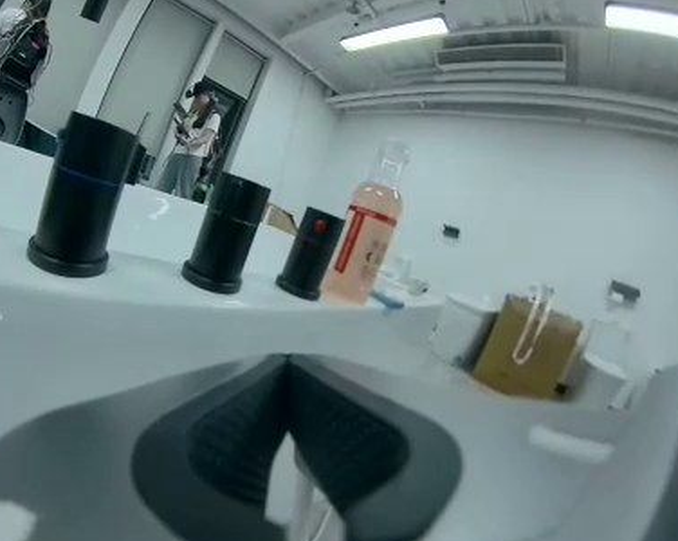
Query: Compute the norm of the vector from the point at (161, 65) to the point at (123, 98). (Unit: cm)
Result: 56.1
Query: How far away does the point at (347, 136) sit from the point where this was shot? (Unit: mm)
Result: 3681
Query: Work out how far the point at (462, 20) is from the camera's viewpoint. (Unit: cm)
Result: 176.7
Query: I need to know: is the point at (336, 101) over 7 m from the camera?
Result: No.
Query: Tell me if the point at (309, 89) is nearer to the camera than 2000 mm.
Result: No.
